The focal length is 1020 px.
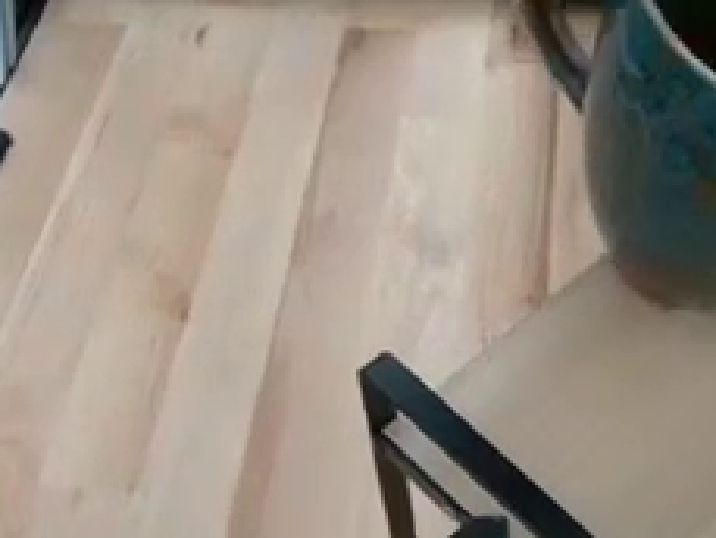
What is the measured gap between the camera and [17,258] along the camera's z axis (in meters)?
0.59

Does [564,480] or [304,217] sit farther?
[304,217]

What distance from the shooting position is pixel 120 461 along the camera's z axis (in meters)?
0.50

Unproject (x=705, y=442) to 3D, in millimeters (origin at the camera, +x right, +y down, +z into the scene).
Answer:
(106, 53, 294)

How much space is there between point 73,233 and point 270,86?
0.15 metres

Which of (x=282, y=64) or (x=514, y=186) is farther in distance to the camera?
(x=282, y=64)

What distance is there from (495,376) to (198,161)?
34.1cm

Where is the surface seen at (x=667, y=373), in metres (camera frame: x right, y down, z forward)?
(0.099, 0.033, 0.312)

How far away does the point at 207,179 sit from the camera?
60.9 centimetres

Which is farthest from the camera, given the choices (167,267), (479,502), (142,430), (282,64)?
(282,64)

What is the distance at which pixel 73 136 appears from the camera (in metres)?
0.64

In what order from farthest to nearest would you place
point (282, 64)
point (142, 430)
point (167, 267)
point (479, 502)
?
point (282, 64)
point (167, 267)
point (142, 430)
point (479, 502)

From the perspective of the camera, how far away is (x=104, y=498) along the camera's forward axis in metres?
0.48

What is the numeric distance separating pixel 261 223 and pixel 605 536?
34.3 cm

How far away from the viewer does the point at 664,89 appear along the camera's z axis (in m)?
0.24

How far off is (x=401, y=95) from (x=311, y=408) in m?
0.22

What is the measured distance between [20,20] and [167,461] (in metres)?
0.35

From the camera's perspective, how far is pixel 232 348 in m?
0.53

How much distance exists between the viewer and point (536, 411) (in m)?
0.31

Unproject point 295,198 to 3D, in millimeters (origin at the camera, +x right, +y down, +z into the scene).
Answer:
(-31, -38, 591)

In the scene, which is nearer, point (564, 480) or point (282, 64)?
point (564, 480)

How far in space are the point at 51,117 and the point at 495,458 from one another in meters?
0.46

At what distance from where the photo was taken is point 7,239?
59.7cm
